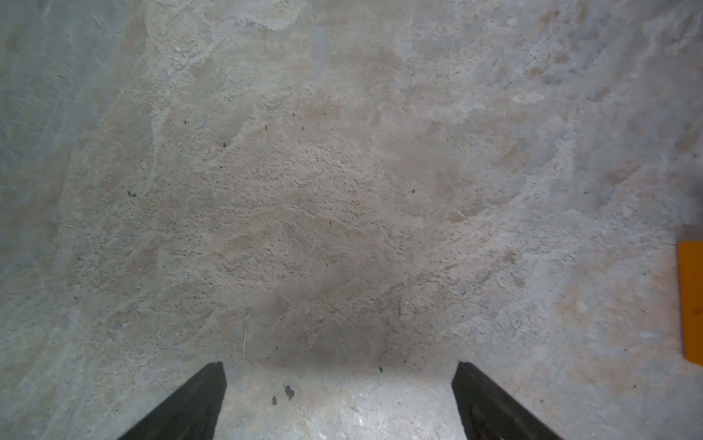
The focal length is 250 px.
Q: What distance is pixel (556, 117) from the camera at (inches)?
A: 5.5
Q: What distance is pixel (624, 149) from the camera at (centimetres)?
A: 13.8
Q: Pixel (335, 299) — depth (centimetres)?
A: 13.4
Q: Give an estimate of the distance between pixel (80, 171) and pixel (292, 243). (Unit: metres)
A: 0.131
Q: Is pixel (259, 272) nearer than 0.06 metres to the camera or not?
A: No
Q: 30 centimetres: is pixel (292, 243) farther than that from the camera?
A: No
